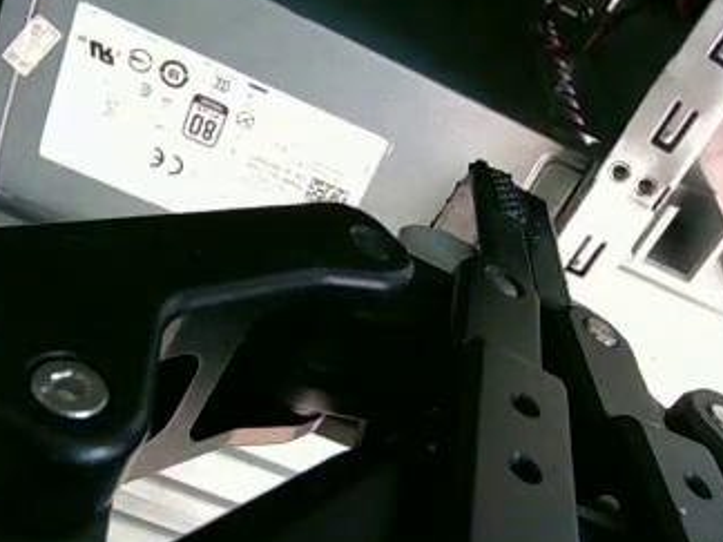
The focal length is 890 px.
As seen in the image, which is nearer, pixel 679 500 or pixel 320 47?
pixel 679 500

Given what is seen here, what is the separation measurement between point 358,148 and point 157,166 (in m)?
0.051

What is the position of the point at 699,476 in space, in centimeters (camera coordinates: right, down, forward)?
(3.7, 2.2, 9.4)

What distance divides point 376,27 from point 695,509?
15.7 cm

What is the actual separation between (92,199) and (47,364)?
16.1 cm

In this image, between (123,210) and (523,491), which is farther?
(123,210)

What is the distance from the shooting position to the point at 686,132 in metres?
0.190

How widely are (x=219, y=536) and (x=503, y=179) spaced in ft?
0.344

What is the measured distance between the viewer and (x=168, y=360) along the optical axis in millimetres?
95

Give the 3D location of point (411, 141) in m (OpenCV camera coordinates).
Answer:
(0.012, -0.031, 0.214)

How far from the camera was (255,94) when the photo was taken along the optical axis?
21.2cm

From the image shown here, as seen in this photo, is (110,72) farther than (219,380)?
Yes

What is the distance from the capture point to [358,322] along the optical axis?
11.3 centimetres

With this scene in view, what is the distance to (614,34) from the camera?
253 millimetres

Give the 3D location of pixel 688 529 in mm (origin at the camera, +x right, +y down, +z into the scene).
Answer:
(32, 25, 83)

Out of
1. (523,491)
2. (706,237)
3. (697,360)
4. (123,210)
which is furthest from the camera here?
(697,360)

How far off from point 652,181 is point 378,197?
67 millimetres

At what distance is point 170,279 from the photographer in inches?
3.75

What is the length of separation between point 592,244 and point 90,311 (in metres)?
0.146

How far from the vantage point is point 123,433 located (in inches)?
2.98

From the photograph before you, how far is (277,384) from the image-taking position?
0.377ft

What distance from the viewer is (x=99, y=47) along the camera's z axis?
0.210 m

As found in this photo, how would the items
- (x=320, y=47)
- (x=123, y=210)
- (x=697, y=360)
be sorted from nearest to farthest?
1. (x=320, y=47)
2. (x=123, y=210)
3. (x=697, y=360)
